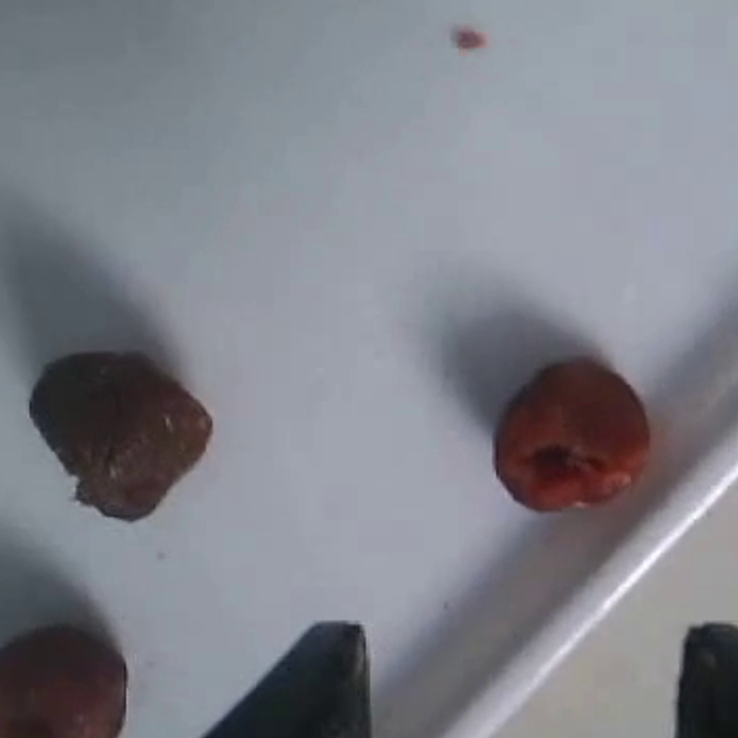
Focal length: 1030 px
Input: If the end effector travels 0.03 m straight along where it's pointed, does it stop short of the date near (575,434)? Return a boolean.
Output: true
Input: Robot, how far up or down in your own frame do you need to shift to line up with the date near (575,434) (m)?
Output: 0.012 m up
